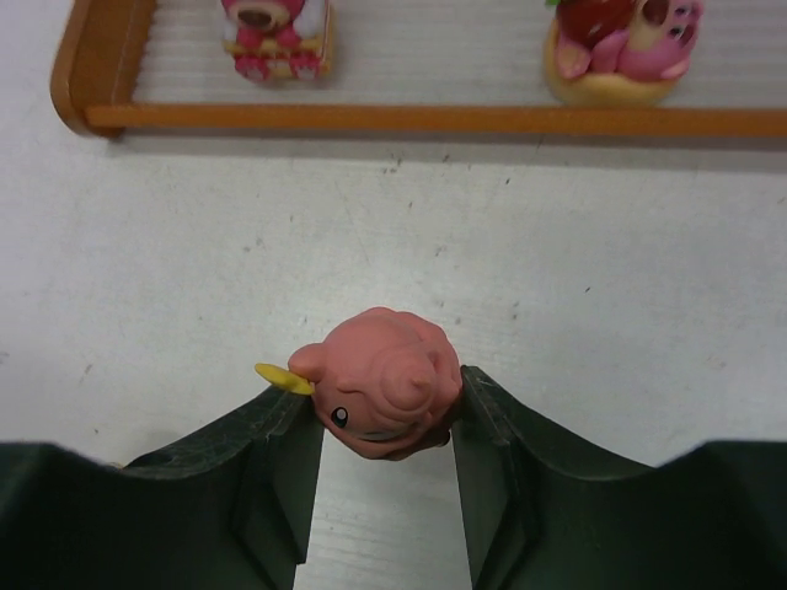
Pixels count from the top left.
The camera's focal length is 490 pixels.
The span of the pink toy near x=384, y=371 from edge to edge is 1.3 in.
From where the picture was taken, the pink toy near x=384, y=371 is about 3.6 in away.
